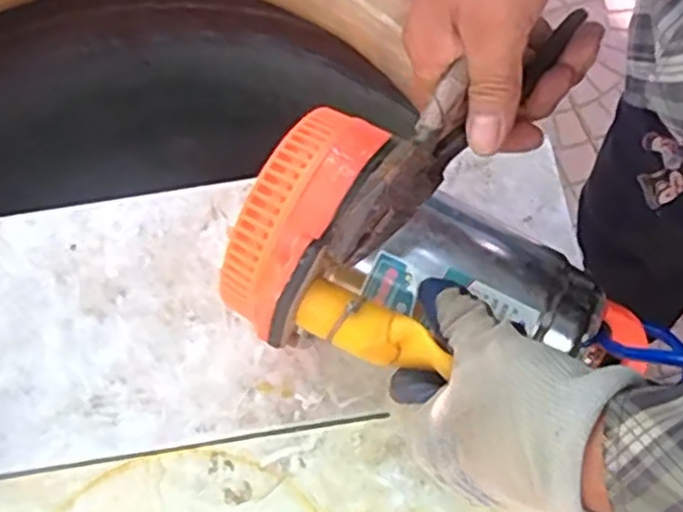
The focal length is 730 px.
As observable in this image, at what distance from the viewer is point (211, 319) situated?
1.700 ft

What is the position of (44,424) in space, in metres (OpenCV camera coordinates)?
(-0.199, 0.115, 0.507)

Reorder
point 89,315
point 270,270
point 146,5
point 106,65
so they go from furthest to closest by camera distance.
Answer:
1. point 106,65
2. point 146,5
3. point 89,315
4. point 270,270

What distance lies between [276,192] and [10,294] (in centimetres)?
26.2

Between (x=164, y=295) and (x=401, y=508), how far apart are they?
0.225 meters

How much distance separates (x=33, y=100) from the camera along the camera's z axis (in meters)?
0.905

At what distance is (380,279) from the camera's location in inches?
15.44

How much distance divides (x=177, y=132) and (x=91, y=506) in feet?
2.203

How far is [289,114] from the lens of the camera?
0.968 m

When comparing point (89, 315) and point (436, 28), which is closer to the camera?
point (436, 28)

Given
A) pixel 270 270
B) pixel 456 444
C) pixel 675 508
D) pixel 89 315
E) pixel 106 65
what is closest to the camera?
pixel 675 508

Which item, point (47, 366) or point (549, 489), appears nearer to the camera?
point (549, 489)

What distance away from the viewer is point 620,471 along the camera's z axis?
0.260 metres

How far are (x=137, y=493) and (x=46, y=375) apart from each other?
0.109m

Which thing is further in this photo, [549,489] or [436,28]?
[436,28]

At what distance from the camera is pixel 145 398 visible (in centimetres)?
50.4

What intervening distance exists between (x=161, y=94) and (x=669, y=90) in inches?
30.72

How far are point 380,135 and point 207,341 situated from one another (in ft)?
0.649

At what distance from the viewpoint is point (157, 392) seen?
504 mm

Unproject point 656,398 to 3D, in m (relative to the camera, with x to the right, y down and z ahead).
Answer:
(0.122, 0.055, 0.269)

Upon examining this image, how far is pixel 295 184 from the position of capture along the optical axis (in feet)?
1.275

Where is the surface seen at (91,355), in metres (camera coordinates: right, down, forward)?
(-0.172, 0.070, 0.521)

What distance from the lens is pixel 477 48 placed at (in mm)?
320
